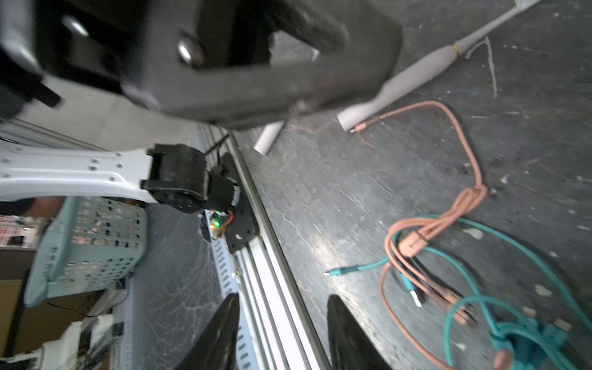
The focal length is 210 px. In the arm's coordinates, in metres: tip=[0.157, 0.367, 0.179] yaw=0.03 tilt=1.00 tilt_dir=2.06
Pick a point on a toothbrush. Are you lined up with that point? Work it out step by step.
Toothbrush: pixel (432, 64)
Going straight down, the gripper lands at: (375, 289)
Offset right in the picture: about 0.099 m
Offset up in the picture: about 0.213 m
Picture right, in the arm's axes = (cos(yaw), sin(yaw)) = (cos(0.03), sin(0.03)) = (1.000, 0.030)
Picture up, in the arm's axes = (-sin(yaw), cos(yaw)) = (-0.030, 1.000)
Move = offset right * picture right + offset up * picture up = 0.099 * (1.000, 0.030) + 0.213 * (-0.030, 1.000) = (0.093, 0.216) m
Target = tip + move = (0.157, 0.367) + (0.093, 0.216) = (0.250, 0.583) m
Length of the move = sqrt(0.093^2 + 0.216^2) = 0.235 m
Lined up (within 0.02 m)? 0.235 >= 0.02, so no
